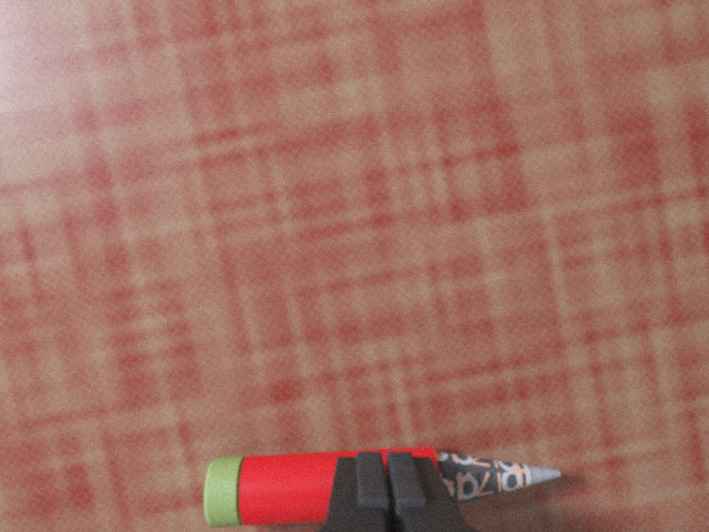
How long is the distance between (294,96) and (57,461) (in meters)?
0.116

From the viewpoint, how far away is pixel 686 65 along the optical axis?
5.24 inches

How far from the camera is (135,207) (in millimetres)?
134

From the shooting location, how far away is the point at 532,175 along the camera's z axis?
0.441 feet

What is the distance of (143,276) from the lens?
0.135 m

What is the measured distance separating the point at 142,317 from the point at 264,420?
0.042 m

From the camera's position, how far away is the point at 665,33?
13.2cm

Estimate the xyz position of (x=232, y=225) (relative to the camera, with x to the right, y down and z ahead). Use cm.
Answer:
(-3.2, -1.1, 13.4)

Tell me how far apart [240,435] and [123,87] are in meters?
0.096

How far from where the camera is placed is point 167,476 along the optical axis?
138mm

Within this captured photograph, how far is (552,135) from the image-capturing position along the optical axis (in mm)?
134

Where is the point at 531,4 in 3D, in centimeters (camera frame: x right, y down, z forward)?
(4.5, -6.7, 13.2)

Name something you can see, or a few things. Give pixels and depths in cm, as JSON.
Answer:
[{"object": "marker", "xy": [311, 477], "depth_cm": 12.4}]

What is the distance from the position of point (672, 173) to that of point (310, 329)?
0.104 meters

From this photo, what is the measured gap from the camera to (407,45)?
0.132m
